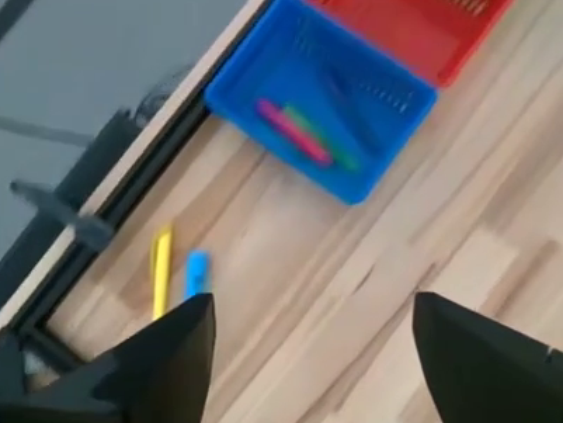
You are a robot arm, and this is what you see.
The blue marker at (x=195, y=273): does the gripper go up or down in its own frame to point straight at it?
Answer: down
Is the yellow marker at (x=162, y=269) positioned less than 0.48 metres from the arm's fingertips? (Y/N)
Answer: Y
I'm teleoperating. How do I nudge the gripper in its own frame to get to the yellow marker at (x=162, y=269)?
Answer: left by 0.113 metres, down by 0.108 metres, forward by 0.272 metres
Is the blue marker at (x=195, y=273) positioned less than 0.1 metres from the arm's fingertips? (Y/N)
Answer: N
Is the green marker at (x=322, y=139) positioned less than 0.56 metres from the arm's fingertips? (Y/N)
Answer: Y
